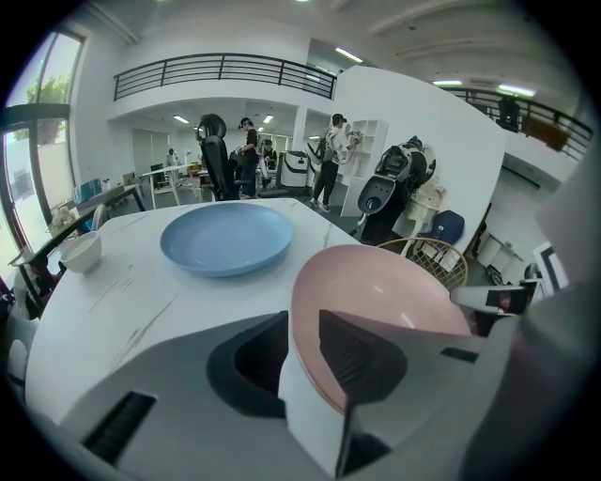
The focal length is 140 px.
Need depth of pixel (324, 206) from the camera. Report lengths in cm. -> 265.6 cm
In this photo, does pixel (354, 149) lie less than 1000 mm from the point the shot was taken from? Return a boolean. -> false
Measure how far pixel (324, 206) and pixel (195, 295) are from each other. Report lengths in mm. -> 2686 mm
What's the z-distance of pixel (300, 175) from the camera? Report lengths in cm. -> 321.8 cm
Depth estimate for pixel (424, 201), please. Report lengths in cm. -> 144.9 cm
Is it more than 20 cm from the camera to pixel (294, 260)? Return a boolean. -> true
